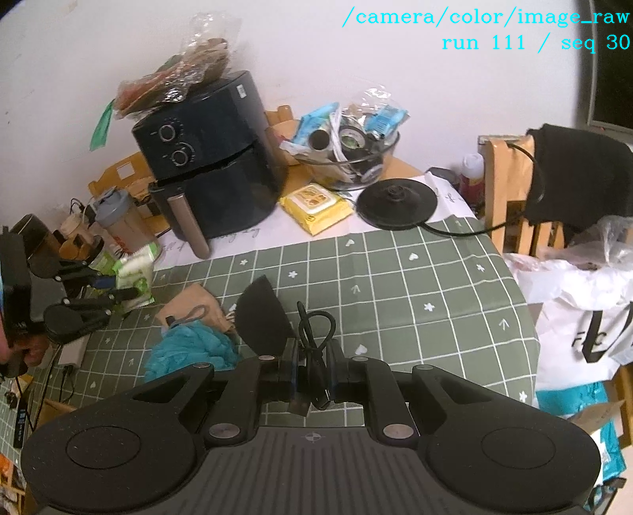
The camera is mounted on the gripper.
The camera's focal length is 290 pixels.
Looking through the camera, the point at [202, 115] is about 17.3 in away.
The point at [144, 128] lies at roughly 17.4 in from the camera.
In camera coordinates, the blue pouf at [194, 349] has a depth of 12.7 in.
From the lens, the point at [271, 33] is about 22.2 in away.
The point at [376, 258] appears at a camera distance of 18.1 in.
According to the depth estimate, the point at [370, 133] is 20.5 in from the camera.
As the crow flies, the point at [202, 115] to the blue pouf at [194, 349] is 15.2 in.
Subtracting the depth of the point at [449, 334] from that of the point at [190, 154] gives 5.5 in.
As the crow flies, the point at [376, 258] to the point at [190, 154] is 14.9 in.
